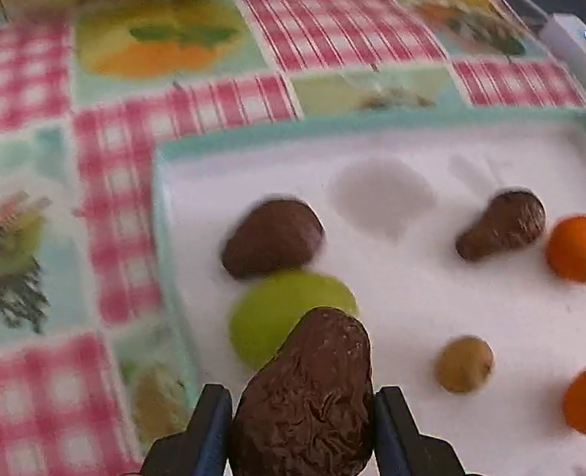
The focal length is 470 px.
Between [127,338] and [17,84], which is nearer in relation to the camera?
[127,338]

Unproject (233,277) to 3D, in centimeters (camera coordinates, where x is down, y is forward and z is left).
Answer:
(1.8, 20.9, 2.7)

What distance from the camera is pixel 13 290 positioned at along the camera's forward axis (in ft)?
0.633

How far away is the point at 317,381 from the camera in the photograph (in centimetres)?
10.5

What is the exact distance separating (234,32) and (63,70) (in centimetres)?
11.2

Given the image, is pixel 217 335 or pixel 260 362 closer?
pixel 260 362

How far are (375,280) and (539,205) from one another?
0.324 ft

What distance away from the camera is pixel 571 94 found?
1.051ft

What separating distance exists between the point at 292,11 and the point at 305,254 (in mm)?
202

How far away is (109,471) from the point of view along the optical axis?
0.543 ft

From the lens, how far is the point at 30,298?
0.193 meters

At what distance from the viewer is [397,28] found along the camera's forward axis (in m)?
0.311

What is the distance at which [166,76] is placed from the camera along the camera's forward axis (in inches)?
10.10

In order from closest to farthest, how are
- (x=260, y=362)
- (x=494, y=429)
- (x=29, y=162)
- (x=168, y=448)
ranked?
1. (x=168, y=448)
2. (x=260, y=362)
3. (x=494, y=429)
4. (x=29, y=162)

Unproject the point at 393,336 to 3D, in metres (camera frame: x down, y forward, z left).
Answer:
(0.045, 0.209, -0.046)

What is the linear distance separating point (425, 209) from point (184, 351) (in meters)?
0.148

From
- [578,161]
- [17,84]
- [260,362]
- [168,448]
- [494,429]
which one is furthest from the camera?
[578,161]

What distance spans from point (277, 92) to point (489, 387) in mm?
196

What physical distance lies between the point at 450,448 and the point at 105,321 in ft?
0.528

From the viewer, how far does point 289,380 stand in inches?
4.16

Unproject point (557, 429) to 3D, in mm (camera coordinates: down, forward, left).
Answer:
(96, 199, -136)

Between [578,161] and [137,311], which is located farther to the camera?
[578,161]

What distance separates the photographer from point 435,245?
236 mm
